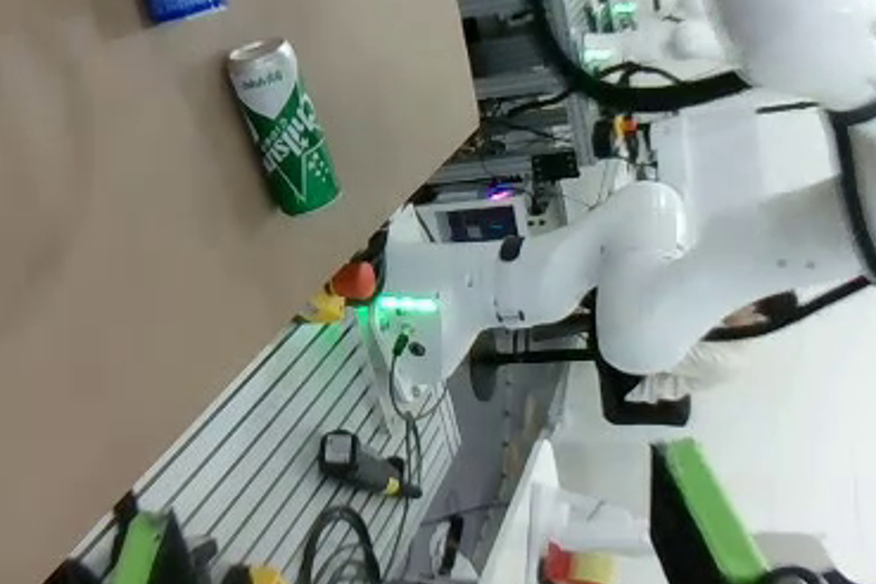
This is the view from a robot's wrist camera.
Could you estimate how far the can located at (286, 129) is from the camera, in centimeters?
64.0 centimeters

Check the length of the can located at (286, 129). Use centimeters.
14.0 centimeters

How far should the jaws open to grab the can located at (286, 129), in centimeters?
5.0 centimeters

